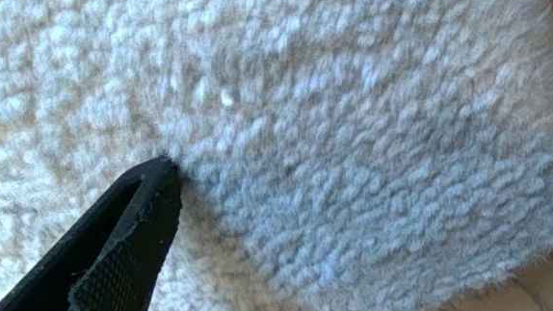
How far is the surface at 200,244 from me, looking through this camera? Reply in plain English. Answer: Measured from the camera, the surface at 200,244 is 0.138 m away.
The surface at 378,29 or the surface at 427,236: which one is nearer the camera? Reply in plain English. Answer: Of the surface at 378,29 and the surface at 427,236, the lower depth value goes to the surface at 378,29.
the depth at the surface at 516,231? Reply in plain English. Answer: The surface at 516,231 appears at a camera distance of 0.137 m.
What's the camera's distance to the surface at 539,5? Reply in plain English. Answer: The surface at 539,5 lies at roughly 0.116 m from the camera.
